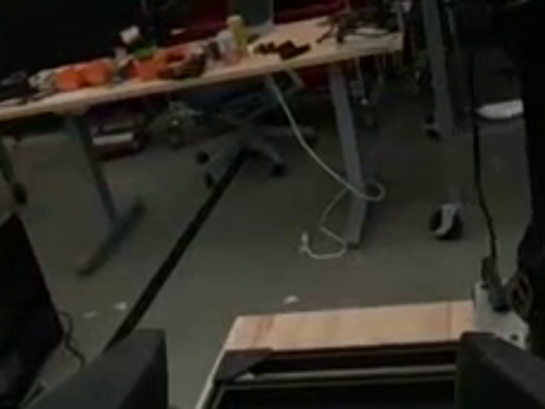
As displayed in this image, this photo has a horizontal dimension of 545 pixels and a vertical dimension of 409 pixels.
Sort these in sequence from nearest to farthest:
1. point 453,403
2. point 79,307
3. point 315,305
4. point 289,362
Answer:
point 453,403 < point 289,362 < point 315,305 < point 79,307

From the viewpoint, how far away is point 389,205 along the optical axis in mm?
3338

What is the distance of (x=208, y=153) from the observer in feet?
14.70

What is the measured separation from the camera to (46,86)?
333.2 cm

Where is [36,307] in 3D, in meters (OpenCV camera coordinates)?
(-0.860, 0.379, 2.771)

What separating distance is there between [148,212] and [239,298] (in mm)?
1180

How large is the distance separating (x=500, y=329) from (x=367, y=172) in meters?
2.86

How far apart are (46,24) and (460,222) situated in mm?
2955

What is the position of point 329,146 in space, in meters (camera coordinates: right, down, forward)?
(0.291, -0.297, 4.010)

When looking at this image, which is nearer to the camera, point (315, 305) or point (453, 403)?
point (453, 403)

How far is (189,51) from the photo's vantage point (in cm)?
316.7

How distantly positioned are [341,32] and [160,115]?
99.62 inches

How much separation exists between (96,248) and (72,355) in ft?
2.67

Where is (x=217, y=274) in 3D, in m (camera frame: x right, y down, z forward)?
(-0.226, 0.289, 3.140)

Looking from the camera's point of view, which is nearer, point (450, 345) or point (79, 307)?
point (450, 345)

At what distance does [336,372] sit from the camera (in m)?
0.87

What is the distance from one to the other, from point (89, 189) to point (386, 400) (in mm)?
3745

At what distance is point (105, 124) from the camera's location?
207.36 inches

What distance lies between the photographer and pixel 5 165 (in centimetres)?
453.7

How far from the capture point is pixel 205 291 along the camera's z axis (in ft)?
9.95

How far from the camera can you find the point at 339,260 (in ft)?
9.89

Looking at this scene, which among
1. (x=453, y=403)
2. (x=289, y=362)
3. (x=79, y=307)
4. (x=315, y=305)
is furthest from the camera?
(x=79, y=307)
